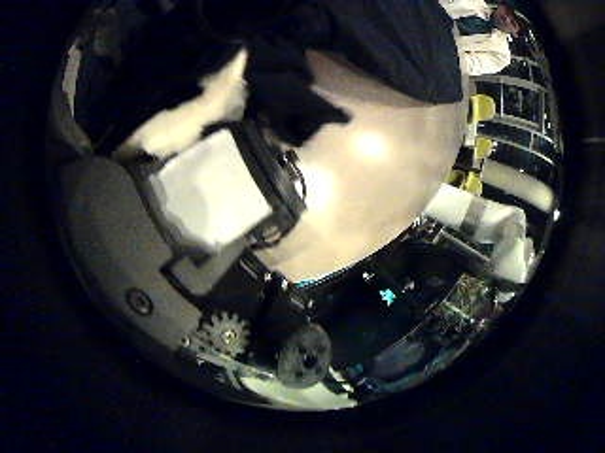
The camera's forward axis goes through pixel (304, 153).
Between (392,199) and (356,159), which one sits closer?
(356,159)

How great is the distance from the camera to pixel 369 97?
0.309ft

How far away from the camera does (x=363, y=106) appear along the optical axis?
3.71 inches

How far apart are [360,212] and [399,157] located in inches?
2.47

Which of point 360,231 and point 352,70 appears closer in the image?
point 352,70

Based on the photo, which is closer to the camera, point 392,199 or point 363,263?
point 392,199

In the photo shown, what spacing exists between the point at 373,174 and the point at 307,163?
6.0 centimetres

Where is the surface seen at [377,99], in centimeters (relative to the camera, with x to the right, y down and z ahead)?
(5.5, -4.1, 9.7)

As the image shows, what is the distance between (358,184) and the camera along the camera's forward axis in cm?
10.6

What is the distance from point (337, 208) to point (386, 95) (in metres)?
0.098

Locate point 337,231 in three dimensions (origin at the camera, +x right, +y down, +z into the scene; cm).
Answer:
(2.8, 6.6, 11.0)

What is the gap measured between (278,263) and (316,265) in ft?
0.129

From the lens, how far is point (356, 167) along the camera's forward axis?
10.2 cm

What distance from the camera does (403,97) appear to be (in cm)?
10.7

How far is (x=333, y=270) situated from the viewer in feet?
0.410

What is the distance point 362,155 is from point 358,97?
0.042 metres

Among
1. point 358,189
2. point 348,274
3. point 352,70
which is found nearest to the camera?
point 352,70

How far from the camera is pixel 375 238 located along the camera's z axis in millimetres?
136

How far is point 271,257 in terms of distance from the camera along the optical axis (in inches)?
3.68

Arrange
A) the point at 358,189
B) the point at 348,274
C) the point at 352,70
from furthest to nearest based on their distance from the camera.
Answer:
the point at 348,274, the point at 358,189, the point at 352,70

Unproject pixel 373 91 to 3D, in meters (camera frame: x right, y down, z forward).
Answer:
(0.051, -0.045, 0.095)

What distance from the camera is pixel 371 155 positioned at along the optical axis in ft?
0.345
